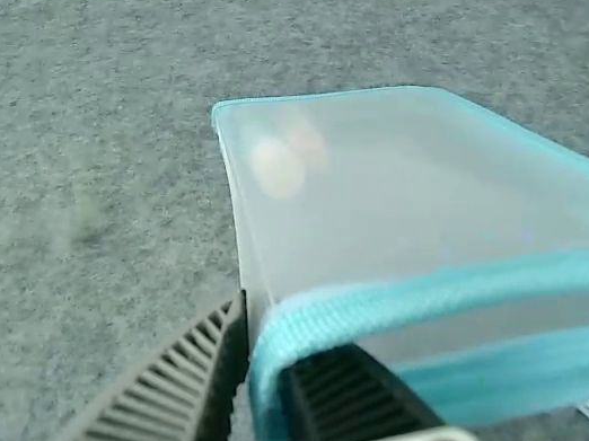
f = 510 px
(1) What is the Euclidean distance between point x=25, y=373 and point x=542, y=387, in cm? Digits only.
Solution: 18.7
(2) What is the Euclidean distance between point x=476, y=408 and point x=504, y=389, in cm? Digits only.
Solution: 0.8
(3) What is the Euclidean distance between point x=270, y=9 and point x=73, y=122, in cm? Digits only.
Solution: 13.3
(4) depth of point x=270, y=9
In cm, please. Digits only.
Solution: 31.3
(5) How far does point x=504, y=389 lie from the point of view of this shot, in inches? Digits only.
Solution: 4.7
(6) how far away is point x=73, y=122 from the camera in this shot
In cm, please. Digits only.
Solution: 27.5
